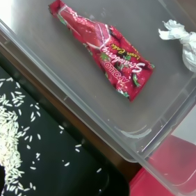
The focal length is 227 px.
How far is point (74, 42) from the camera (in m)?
0.255
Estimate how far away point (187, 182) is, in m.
0.186
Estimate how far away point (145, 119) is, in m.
0.277
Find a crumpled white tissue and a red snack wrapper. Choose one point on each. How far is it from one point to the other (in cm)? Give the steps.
Crumpled white tissue: at (194, 51), depth ~ 26.7 cm
Red snack wrapper: at (104, 49), depth ~ 25.3 cm
Difference across the image ~ 10.7 cm
Depth difference = 26.7 - 25.3 = 1.4 cm
Total distance = sqrt(difference across the image**2 + depth difference**2) = sqrt(10.7**2 + 1.4**2) = 10.8 cm
